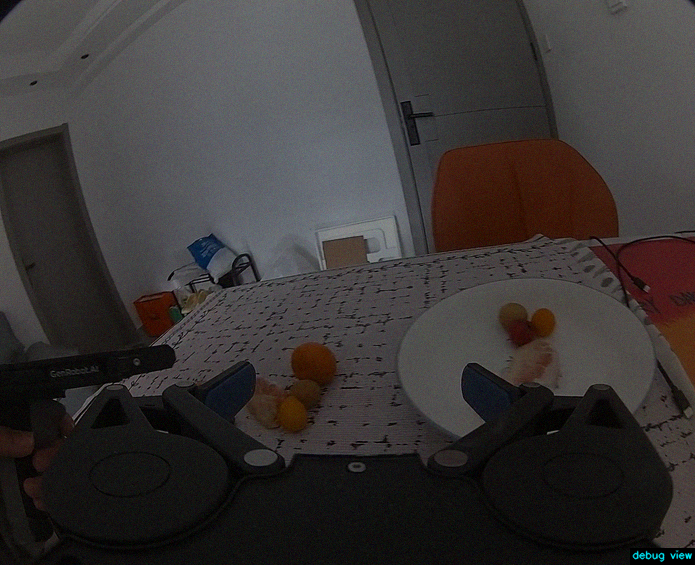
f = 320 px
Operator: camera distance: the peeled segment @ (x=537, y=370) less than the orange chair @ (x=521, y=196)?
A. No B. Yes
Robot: B. Yes
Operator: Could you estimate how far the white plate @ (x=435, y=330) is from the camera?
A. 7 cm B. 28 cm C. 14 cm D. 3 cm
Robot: B. 28 cm
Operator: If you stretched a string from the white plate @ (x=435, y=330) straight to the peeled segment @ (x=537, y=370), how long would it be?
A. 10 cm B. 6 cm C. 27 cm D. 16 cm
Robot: A. 10 cm
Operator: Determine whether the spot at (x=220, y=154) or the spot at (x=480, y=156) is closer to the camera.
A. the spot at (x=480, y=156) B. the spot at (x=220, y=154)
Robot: A. the spot at (x=480, y=156)
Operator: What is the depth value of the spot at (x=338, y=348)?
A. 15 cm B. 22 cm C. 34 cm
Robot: C. 34 cm
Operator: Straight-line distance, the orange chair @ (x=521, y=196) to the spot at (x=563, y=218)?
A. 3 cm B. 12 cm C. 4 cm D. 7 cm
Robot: B. 12 cm
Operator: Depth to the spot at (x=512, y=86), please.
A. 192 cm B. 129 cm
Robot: B. 129 cm
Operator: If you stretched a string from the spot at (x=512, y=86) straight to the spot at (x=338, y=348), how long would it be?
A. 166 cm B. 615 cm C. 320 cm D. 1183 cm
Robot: A. 166 cm
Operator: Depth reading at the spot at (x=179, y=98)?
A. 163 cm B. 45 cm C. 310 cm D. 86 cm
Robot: A. 163 cm
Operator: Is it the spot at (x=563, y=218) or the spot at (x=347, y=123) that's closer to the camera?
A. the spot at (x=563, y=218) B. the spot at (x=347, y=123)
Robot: A. the spot at (x=563, y=218)
